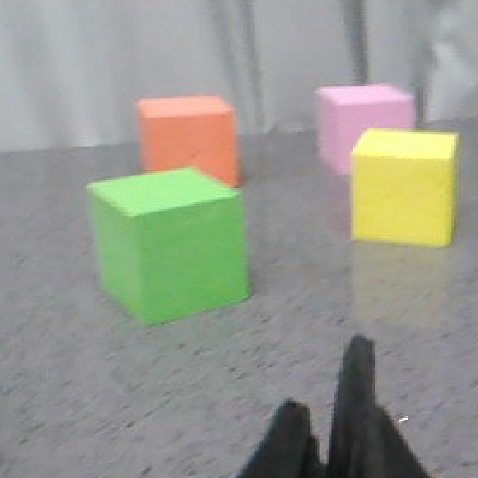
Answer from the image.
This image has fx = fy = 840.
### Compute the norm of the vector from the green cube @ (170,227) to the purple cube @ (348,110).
Approximately 27.5 cm.

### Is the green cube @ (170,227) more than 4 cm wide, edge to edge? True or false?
True.

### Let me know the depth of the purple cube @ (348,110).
Approximately 65.4 cm.

